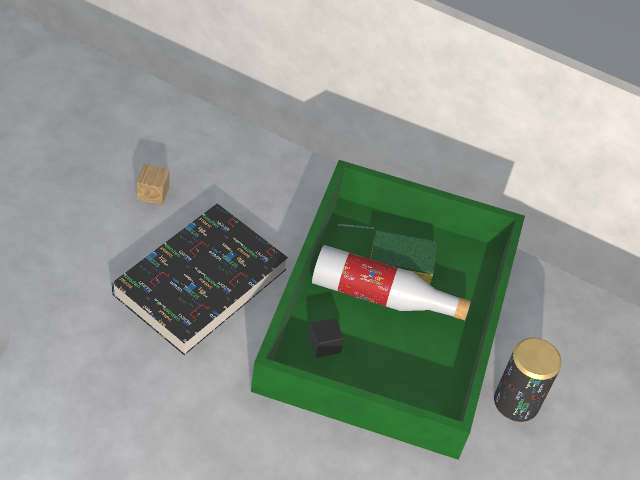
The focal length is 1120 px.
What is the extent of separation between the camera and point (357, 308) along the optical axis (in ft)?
5.431

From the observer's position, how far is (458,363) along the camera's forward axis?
1.613m

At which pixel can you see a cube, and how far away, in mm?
[325,337], 1571 mm

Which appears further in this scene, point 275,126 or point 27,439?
point 275,126

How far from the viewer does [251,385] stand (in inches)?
60.53

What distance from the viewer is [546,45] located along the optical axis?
3.203 m

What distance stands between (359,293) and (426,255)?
131mm

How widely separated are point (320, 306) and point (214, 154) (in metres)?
0.341

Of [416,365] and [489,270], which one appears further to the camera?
[489,270]

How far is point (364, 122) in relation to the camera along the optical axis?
2012 mm

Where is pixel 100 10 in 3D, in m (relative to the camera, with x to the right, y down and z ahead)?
(-0.426, -0.445, 2.162)

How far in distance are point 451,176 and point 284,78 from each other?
1.159 ft

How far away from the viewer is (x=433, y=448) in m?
1.516

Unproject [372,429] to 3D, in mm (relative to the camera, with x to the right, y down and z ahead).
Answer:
(72, 260, 1527)

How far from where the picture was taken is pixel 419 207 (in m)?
1.748

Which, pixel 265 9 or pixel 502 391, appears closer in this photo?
pixel 502 391

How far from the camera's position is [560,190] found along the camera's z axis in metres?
1.890

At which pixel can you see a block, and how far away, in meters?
[153,184], 1.714 meters

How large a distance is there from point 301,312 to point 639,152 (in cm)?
59.4
